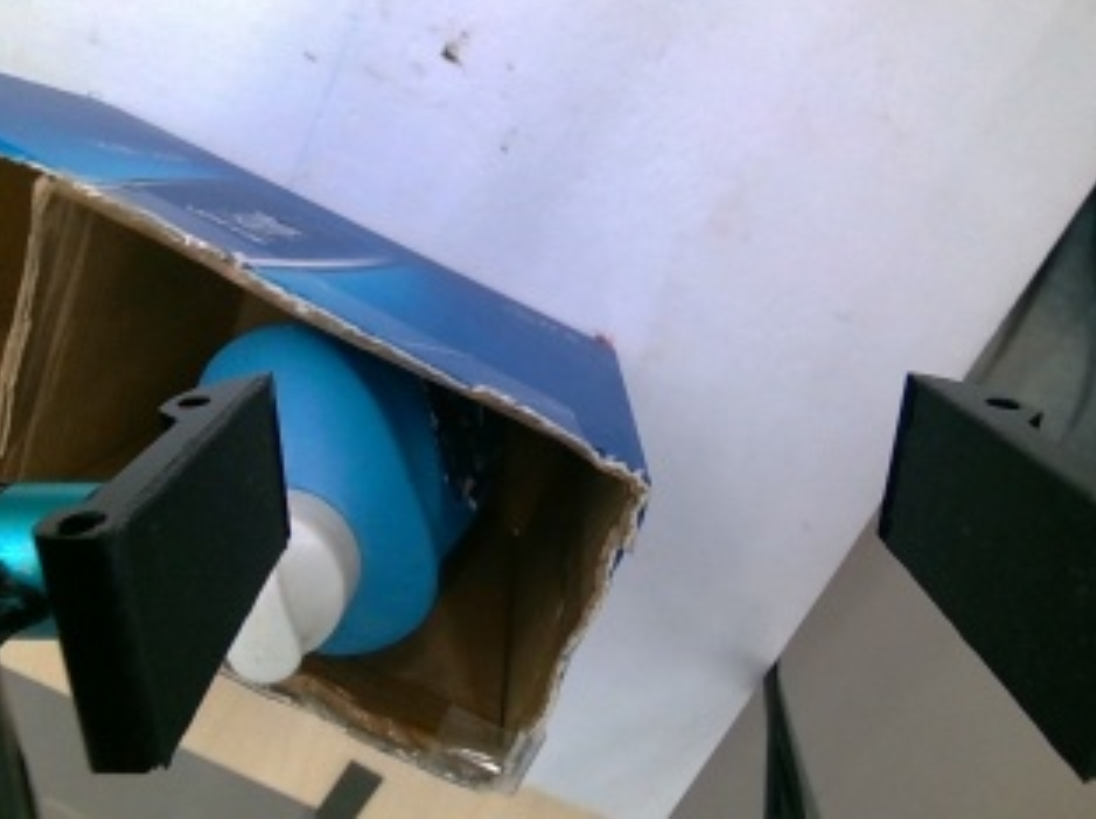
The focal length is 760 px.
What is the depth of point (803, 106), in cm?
30.7
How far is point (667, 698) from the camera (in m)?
0.380
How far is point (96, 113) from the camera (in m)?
0.274
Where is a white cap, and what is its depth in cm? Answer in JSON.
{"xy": [302, 600], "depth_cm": 14.8}
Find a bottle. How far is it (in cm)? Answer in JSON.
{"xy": [379, 512], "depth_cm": 16.9}
